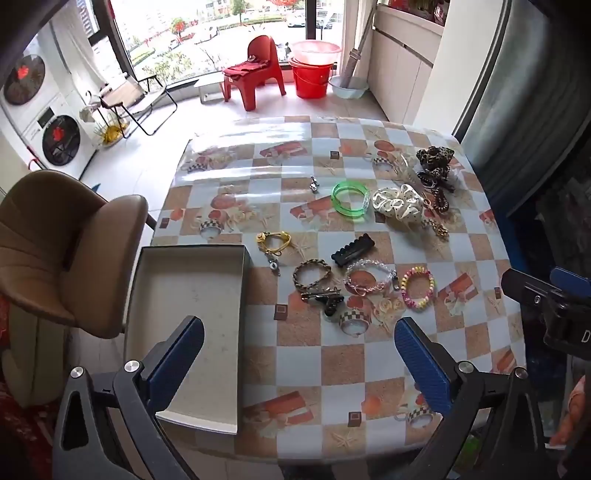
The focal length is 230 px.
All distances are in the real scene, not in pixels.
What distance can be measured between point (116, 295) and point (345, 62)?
2.053m

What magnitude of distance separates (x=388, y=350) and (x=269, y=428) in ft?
0.691

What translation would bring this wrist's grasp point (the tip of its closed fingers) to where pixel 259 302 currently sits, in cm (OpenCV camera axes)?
(-5.8, 4.2, 20.6)

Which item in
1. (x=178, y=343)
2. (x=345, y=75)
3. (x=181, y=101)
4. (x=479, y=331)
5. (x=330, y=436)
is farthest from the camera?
(x=181, y=101)

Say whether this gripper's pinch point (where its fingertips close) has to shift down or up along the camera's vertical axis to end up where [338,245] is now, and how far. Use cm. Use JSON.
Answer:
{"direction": "up", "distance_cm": 4.6}

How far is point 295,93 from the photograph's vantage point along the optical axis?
159.1cm

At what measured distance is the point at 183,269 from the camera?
1.164ft

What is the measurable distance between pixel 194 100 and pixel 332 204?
7.073 feet

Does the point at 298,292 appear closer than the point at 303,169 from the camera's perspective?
Yes

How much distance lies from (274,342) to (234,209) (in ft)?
0.816

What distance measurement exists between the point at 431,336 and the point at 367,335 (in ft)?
0.369

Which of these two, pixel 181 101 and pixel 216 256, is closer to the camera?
pixel 216 256

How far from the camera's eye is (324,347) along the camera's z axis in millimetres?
306

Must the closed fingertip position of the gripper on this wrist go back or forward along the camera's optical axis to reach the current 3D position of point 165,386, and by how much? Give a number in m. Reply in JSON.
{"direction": "back", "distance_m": 0.062}

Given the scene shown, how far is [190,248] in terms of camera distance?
0.355 meters

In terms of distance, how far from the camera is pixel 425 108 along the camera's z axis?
2.189 ft

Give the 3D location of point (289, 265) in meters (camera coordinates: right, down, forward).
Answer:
(-0.014, 0.021, 0.361)

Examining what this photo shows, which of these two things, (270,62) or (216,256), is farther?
(270,62)

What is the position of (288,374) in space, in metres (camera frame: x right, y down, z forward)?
(-0.014, 0.173, 0.291)

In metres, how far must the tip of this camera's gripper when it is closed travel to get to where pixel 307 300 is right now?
0.210

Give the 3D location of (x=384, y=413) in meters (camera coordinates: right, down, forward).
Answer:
(0.127, 0.237, 0.257)

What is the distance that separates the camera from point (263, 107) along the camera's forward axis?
151.1cm

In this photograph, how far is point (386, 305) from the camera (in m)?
0.329

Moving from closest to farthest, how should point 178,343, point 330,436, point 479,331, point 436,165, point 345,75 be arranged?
point 178,343, point 330,436, point 479,331, point 436,165, point 345,75

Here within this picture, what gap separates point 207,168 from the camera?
0.458m

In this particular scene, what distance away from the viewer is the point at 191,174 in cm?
45.4

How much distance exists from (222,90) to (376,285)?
202.6cm
